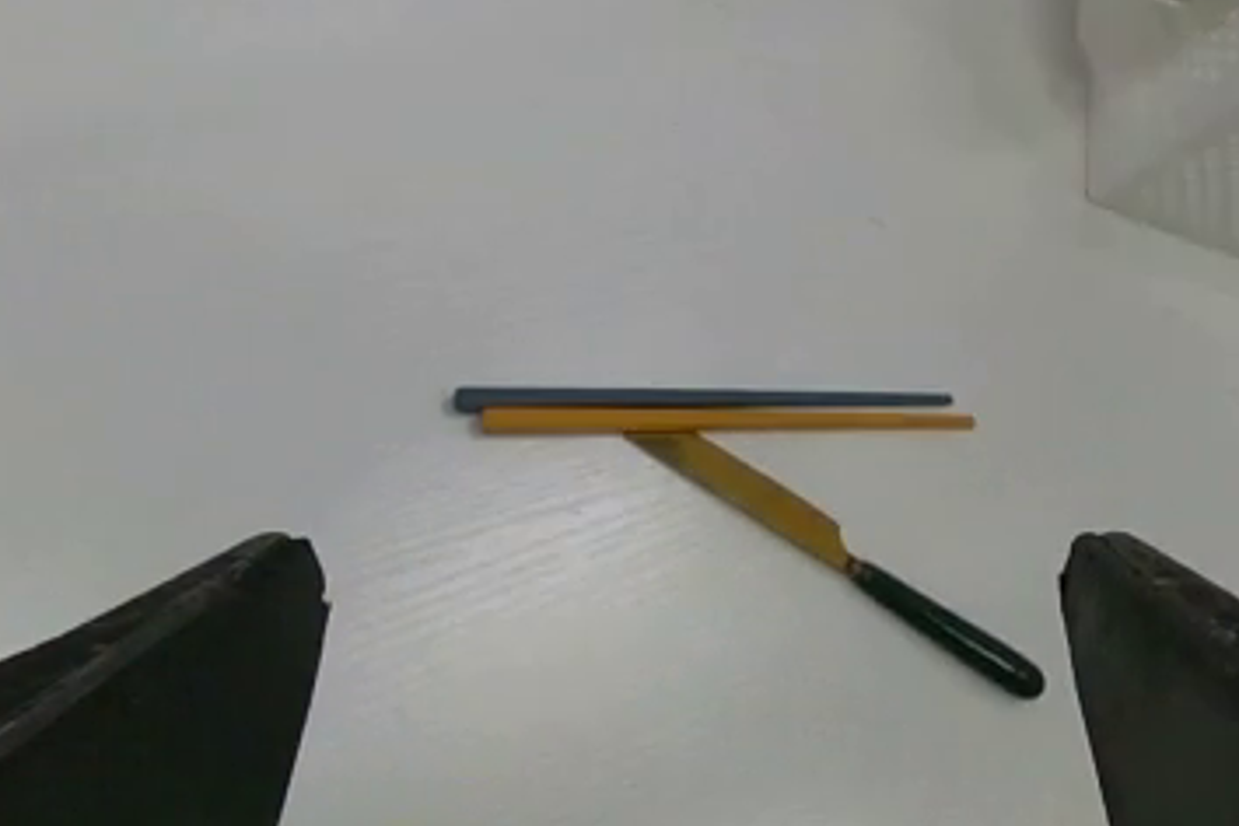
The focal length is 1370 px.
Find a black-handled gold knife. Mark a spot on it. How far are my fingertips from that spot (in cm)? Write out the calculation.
Where the fingertips would meet: at (691, 554), depth ≈ 14.9 cm
Black-handled gold knife: at (684, 453), depth ≈ 46.3 cm
Ahead = object depth - fingertip depth = 46.3 - 14.9 = 31.4 cm
Right of the fingertips ≈ -1.5 cm
Down from the fingertips ≈ 0.0 cm
Distance = sqrt(ahead^2 + right^2 + down^2) = sqrt(31.4^2 + (-1.5)^2 + 0.0^2) = 31.4 cm
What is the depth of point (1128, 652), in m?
0.128
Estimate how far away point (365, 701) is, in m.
0.397
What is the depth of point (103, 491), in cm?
38.4
